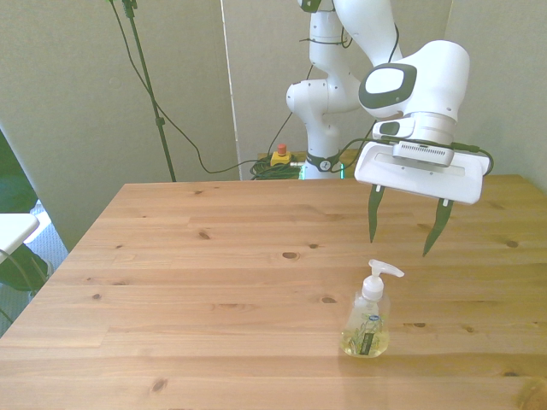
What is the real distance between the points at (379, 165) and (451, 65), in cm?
18.5
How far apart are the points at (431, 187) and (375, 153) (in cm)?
10.5
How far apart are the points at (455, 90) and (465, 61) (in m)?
0.050
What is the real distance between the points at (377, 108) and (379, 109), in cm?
0.3
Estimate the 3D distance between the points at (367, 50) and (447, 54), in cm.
22.9
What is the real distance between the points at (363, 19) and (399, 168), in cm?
33.1
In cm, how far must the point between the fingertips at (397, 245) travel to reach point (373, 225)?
5.1
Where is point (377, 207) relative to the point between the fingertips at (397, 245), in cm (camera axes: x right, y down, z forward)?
-3.2, -6.4, 0.7
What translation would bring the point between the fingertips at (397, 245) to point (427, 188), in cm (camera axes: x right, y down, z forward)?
3.9, -9.5, -2.4
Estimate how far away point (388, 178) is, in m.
0.559
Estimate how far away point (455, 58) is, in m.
0.521
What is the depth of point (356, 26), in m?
0.681
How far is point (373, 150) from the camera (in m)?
0.571
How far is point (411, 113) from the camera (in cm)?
54.4
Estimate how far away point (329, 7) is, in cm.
81.9
